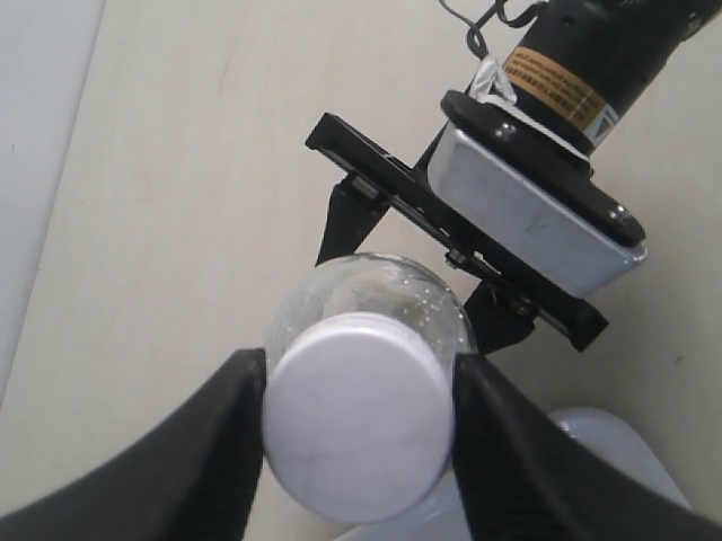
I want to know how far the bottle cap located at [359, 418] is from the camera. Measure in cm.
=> Estimated at 10 centimetres.
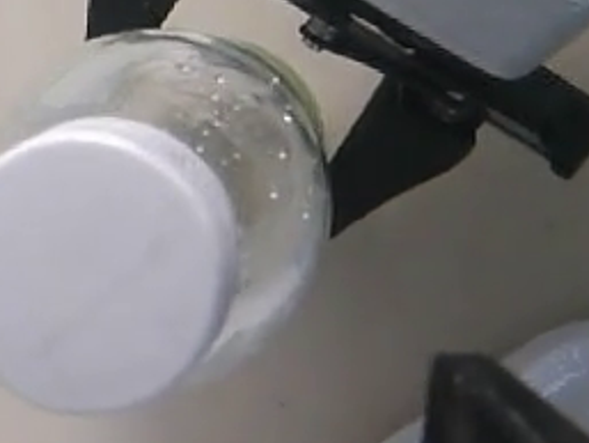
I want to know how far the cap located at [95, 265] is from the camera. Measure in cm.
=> Estimated at 14 centimetres.
